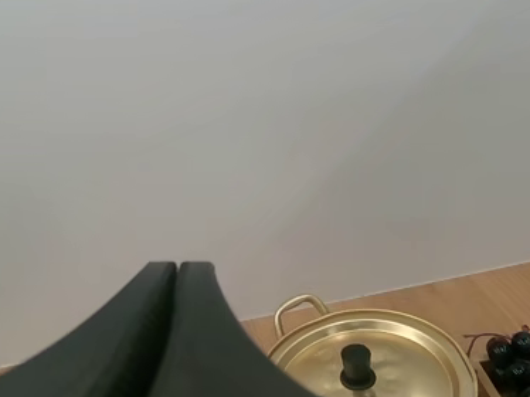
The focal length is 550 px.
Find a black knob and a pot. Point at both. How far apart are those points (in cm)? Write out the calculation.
Black knob: at (359, 376), depth ≈ 41.5 cm
Pot: at (384, 365), depth ≈ 43.9 cm
Difference across the image ≈ 2.6 cm
Depth difference = 43.9 − 41.5 = 2.4 cm
Distance = √(difference across the image² + depth difference²) = √(2.6² + 2.4²) = 3.5 cm
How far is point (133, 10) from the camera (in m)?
0.513
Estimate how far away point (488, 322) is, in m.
0.562
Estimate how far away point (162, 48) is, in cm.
52.7
